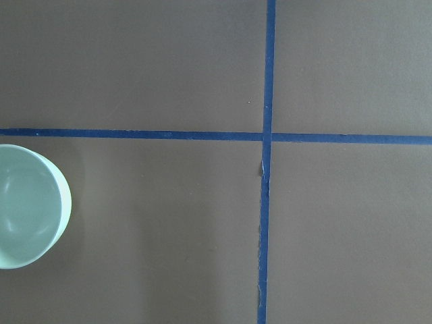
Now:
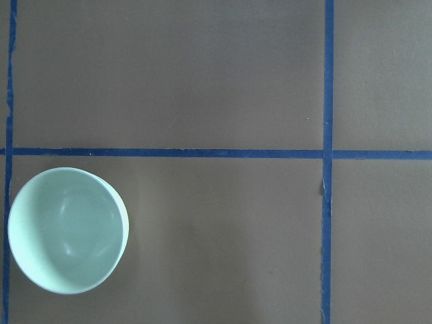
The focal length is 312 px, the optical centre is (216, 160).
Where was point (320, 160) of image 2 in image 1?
[260, 142]
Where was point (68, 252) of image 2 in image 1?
[11, 230]
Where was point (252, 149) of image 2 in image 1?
[196, 131]
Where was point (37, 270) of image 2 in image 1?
out of view
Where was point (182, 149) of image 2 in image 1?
[128, 130]
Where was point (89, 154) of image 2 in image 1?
[36, 134]
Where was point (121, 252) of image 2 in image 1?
[60, 229]
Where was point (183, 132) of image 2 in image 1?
[129, 113]
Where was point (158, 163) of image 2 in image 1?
[104, 143]
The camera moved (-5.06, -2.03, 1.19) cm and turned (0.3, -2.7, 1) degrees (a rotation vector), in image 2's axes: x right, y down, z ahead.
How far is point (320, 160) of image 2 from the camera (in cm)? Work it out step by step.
Match in image 1: (260, 142)
Lens distortion: small
With the camera's turn undone = (260, 142) rotated by (-0.3, 2.7, -1) degrees = (275, 143)
Shift in x = 275 − 320 = -45 px
Pixels from centre = 275 − 216 = 59 px
Depth = (focal length × move right − pixels from centre × move ahead) / shift = (312 × (-5.06) − 59 × 1.19) / (-45) = (-1578.72 − 70.21) / (-45) = -1648.93 / (-45) = 36.6 cm
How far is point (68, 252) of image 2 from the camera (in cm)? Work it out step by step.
Match in image 1: (11, 230)
Lens distortion: small
With the camera's turn undone = (11, 230) rotated by (-0.3, 2.7, -1) degrees = (32, 233)
Shift in x = 32 − 68 = -36 px
Pixels from centre = 32 − 216 = -184 px
Depth = (focal length × move right − pixels from centre × move ahead) / shift = (312 × (-5.06) − (-184) × 1.19) / (-36) = (-1578.72 − (-218.96)) / (-36) = -1359.76 / (-36) = 37.8 cm
